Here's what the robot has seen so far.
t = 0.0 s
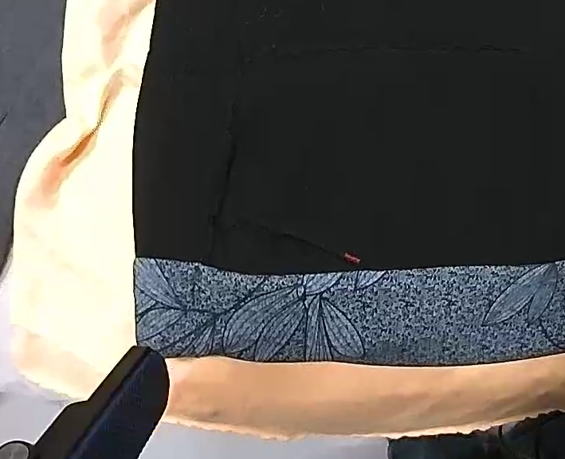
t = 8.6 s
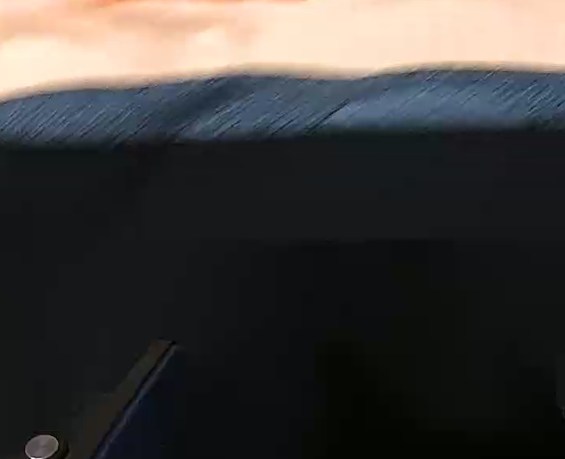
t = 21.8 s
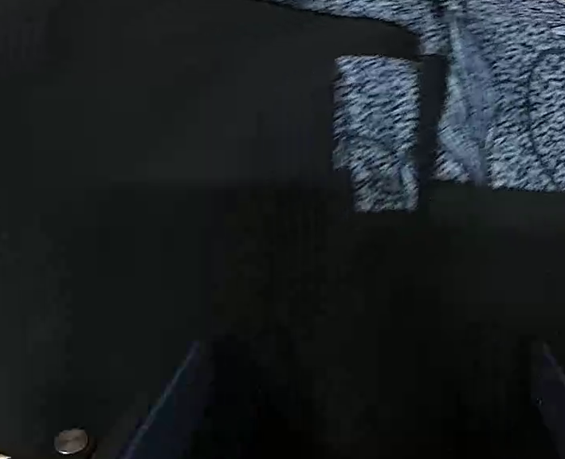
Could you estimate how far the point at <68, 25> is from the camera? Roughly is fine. around 17 cm
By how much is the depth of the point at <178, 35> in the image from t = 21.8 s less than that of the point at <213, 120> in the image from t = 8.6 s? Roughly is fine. 5 cm
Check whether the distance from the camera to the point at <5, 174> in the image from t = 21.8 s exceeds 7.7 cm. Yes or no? yes
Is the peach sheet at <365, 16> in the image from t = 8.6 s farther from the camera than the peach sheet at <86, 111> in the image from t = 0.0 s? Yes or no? no
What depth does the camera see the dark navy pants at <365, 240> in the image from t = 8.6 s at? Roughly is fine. around 20 cm
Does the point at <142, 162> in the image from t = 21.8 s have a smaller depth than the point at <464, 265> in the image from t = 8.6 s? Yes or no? yes
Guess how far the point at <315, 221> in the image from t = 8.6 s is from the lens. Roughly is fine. around 20 cm
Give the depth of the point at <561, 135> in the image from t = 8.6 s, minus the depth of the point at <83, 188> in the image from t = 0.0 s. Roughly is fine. -12 cm
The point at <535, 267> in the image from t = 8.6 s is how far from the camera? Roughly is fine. around 19 cm
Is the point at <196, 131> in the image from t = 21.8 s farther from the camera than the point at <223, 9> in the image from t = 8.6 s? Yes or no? no
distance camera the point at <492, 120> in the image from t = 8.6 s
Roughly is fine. around 20 cm
